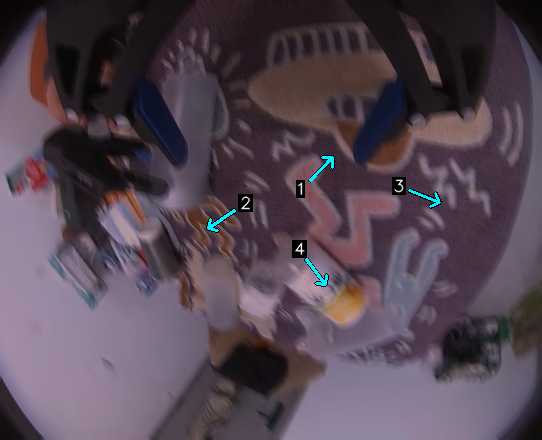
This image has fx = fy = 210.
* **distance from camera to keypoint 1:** 19 cm
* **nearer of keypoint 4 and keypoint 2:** Keypoint 4
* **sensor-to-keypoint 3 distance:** 16 cm
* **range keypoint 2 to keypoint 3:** 34 cm
